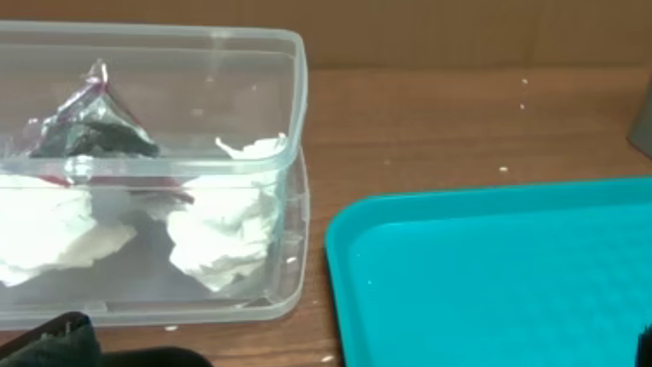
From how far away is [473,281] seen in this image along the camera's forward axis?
1.121 feet

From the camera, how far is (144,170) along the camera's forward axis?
256 mm

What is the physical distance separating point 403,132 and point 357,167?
2.86 inches

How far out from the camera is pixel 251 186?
267 mm

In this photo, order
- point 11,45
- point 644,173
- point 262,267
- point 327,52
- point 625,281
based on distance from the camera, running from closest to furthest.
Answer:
1. point 262,267
2. point 625,281
3. point 11,45
4. point 644,173
5. point 327,52

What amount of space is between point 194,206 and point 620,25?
1.844 ft

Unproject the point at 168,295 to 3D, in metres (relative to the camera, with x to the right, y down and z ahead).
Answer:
(-0.083, 0.059, 0.311)

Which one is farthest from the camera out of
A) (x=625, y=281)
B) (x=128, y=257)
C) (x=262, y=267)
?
(x=625, y=281)

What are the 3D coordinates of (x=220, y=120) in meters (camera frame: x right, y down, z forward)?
(-0.080, -0.049, 0.439)

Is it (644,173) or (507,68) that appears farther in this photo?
(507,68)

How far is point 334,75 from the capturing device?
0.591 m

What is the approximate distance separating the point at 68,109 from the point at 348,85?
340mm

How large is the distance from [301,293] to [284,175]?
0.313 ft

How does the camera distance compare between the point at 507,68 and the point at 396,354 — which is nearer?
the point at 396,354

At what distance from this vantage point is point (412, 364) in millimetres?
292

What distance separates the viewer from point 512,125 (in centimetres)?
51.1

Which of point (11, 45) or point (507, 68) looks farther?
point (507, 68)

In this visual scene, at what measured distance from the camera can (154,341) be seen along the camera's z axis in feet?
1.008

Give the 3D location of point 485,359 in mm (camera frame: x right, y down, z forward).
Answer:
(84, 92, 295)

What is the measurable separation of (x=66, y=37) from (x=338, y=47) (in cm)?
28.4

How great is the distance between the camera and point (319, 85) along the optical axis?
57.0cm

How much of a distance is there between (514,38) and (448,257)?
1.173ft

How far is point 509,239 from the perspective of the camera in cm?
37.3
